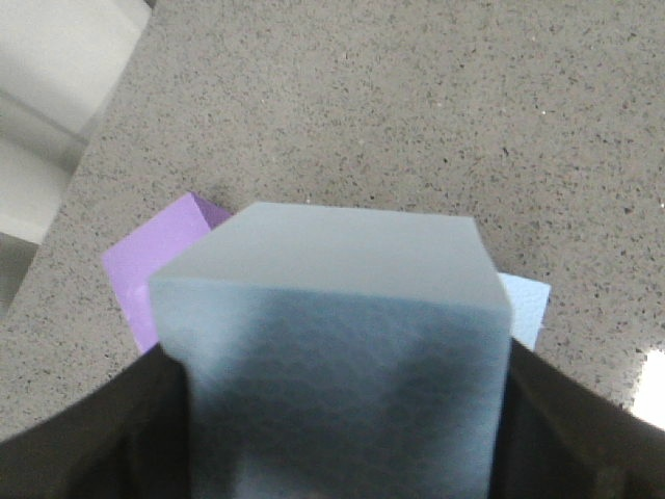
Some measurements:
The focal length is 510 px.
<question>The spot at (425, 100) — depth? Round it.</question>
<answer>30 cm</answer>
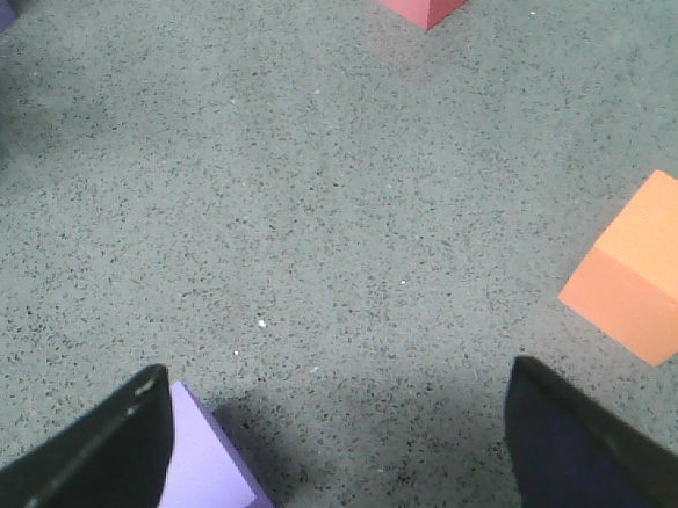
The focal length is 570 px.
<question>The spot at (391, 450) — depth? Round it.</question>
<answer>29 cm</answer>
